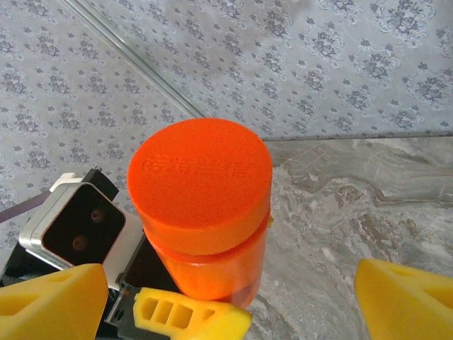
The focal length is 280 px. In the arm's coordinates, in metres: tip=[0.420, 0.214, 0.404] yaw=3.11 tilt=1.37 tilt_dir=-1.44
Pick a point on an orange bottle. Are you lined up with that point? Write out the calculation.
Orange bottle: pixel (200, 176)
Going straight down, the gripper lands at: (230, 275)
Gap right in the picture ≈ 0.012 m (measured parallel to the ground, though from here the point appears left of the landing spot)
Gap up in the picture ≈ 0.016 m
Picture right, in the arm's axes = (cos(yaw), sin(yaw)) = (cos(3.11), sin(3.11)) = (-1.000, 0.032)
Picture up, in the arm's axes = (-sin(yaw), cos(yaw)) = (-0.032, -1.000)
Move = gap right × picture right + gap up × picture up = 0.012 × (-1.000, 0.032) + 0.016 × (-0.032, -1.000) = (-0.013, -0.016) m
Goal = tip + move = (0.420, 0.214) + (-0.013, -0.016) = (0.407, 0.198) m
Distance to move = √((-0.013)² + (-0.016)²) = 0.021 m
Lined up (within 0.02 m)? 0.021 ≥ 0.02, so no
